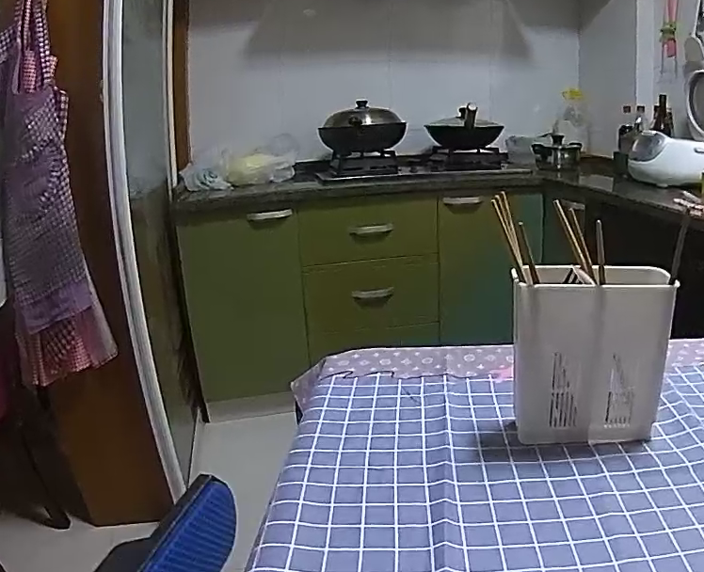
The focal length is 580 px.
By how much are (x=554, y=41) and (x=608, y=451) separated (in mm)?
2423

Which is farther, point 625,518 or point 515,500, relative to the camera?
point 515,500

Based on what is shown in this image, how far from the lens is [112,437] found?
1.426 m

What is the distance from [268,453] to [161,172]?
38.36 inches

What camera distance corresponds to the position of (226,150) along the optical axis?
7.113ft

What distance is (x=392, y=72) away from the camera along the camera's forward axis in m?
2.343

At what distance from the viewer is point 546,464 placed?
478 mm

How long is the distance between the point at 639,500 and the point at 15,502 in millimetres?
1896

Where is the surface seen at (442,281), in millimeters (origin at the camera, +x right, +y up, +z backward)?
(320, 16, -2036)

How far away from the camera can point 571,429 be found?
0.501 m

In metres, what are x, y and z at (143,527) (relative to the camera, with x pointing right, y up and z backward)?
(-0.625, -0.665, -1.487)

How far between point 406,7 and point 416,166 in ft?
2.514

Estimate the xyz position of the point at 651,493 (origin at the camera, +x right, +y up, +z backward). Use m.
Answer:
(0.245, -0.174, -0.413)

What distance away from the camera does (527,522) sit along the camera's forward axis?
407mm

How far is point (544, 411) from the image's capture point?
50.0 centimetres

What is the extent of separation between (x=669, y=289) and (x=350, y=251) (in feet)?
5.049

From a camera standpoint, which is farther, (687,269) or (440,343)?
(440,343)

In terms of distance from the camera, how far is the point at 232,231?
6.145 ft

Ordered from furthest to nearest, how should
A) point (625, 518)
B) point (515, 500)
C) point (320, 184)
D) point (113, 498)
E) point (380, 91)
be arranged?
point (380, 91)
point (320, 184)
point (113, 498)
point (515, 500)
point (625, 518)

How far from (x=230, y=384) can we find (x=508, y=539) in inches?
68.58

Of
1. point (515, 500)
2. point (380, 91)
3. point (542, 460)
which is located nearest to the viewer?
point (515, 500)

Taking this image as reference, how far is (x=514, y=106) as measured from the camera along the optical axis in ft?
8.066

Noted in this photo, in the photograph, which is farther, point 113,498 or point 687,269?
point 113,498
